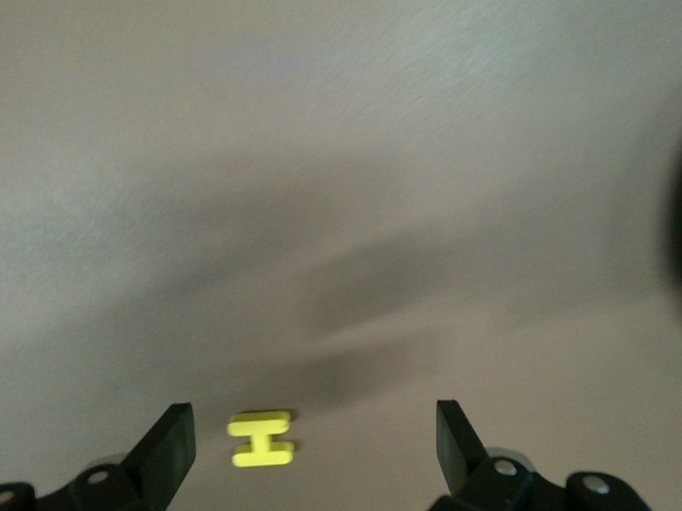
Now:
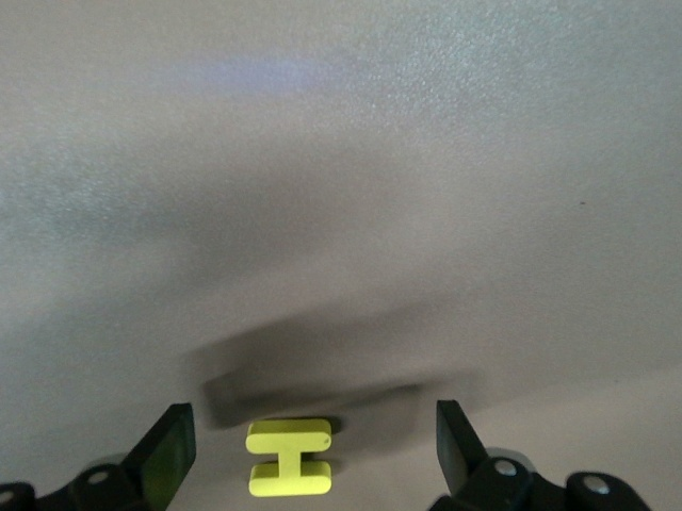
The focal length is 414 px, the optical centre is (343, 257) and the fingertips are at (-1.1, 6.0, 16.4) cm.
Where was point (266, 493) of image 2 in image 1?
[244, 464]
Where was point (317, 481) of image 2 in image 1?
[281, 455]
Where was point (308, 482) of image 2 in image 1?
[275, 456]
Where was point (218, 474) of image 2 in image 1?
[212, 451]
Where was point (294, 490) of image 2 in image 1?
[264, 461]
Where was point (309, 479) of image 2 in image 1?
[275, 453]
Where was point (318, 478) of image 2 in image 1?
[282, 452]
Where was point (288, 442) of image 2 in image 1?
[258, 427]
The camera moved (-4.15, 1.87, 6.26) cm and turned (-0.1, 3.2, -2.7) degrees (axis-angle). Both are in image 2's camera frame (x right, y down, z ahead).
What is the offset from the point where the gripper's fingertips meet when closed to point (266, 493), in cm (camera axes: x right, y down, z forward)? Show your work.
Same point in image 1: (244, 464)
Lens distortion: small
Without the rotation = (244, 464) rotated by (0.1, -3.2, 2.7) degrees = (209, 461)
Disparity in x = 209 - 266 = -57 px
Pixels from centre = 209 - 343 = -134 px
Depth = (focal length * move right - pixels from centre * move ahead) / disparity = (414 * (-4.15) - (-134) * 6.26) / (-57) = (-1718.1 - (-838.84)) / (-57) = -879.26 / (-57) = 15.4 cm
Right of the camera: about -2.9 cm
Down from the camera: about 8.9 cm
From the fingertips = (right, down, depth) - fingertips = (-2.9, 8.9, 15.4) - (-1.1, 6.0, 16.4) = (-1.8, 2.9, -1.0) cm
Would the fingertips close on that exact spot? no
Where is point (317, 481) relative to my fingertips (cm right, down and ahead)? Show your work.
Same point in image 1: (281, 455)
Lens distortion: small
Without the rotation = (281, 455) rotated by (0.1, -3.2, 2.7) degrees = (248, 452)
Disparity in x = 248 - 317 = -69 px
Pixels from centre = 248 - 343 = -95 px
Depth = (focal length * move right - pixels from centre * move ahead) / disparity = (414 * (-4.15) - (-95) * 6.26) / (-69) = (-1718.1 - (-594.7)) / (-69) = -1123.4 / (-69) = 16.3 cm
Right of the camera = (x - centre x) * depth / focal length = (317 - 343) * 16.3 / 414 = -1.0 cm
Down from the camera = (y - centre y) * depth / focal length = (481 - 257) * 16.3 / 414 = 8.8 cm
From the fingertips = (right, down, depth) - fingertips = (-1.0, 8.8, 16.3) - (-1.1, 6.0, 16.4) = (0.1, 2.8, -0.1) cm
Would the fingertips close on that exact spot? no
